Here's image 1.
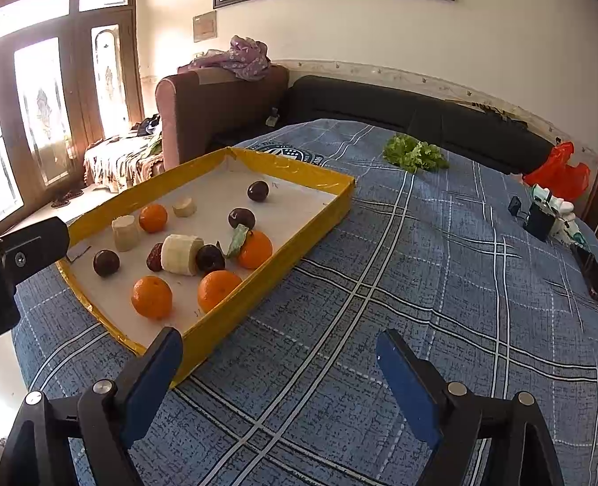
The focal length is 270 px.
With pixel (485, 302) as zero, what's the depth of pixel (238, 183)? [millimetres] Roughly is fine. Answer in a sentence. Compared with pixel (485, 302), pixel (238, 183) is farther from the lens by 157 mm.
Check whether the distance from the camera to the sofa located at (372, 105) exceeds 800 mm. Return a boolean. True
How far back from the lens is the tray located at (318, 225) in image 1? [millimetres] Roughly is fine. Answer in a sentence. The z-distance from the camera to the tray located at (318, 225) in image 1 is 266 mm.
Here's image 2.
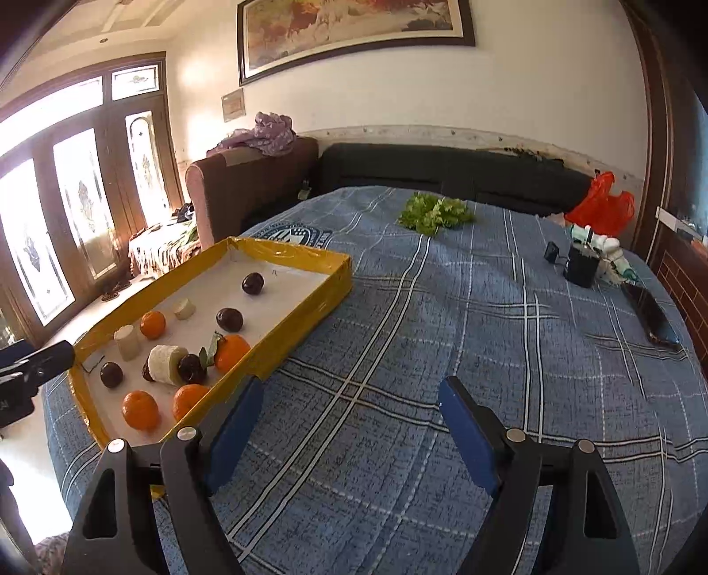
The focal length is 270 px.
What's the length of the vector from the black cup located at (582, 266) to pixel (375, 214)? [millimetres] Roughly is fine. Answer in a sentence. Going straight from the black cup located at (582, 266) to pixel (375, 214) covers 404 mm.
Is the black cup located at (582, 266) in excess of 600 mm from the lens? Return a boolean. False
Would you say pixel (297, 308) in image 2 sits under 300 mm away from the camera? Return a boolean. True
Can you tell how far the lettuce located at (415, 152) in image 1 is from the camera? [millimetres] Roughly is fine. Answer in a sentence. The estimated depth of the lettuce located at (415, 152) in image 1 from the camera is 520 mm.
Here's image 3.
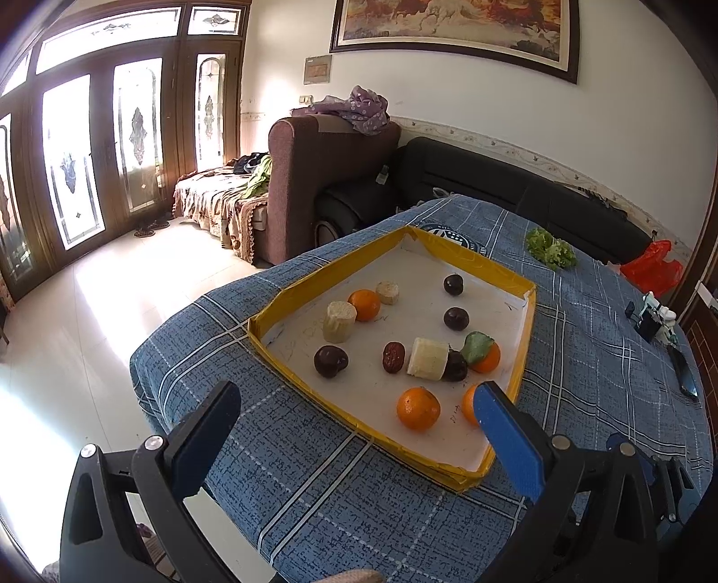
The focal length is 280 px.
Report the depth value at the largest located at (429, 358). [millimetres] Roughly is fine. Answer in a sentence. From the viewpoint of this photo, the largest located at (429, 358) is 226 mm away.
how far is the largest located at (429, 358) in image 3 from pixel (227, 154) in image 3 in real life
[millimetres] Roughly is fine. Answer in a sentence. The real-world distance between pixel (227, 154) in image 3 and the largest located at (429, 358) in image 3 is approximately 3344 mm.
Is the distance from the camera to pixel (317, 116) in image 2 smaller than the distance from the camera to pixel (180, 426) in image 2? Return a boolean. False
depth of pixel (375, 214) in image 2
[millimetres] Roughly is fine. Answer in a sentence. The camera sees pixel (375, 214) in image 2 at a depth of 536 mm.
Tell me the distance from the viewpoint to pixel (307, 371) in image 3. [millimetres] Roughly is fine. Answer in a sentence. The depth at pixel (307, 371) in image 3 is 235 mm.
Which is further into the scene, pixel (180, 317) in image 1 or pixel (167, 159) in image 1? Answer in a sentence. Of pixel (180, 317) in image 1 and pixel (167, 159) in image 1, the one sitting further away is pixel (167, 159) in image 1.
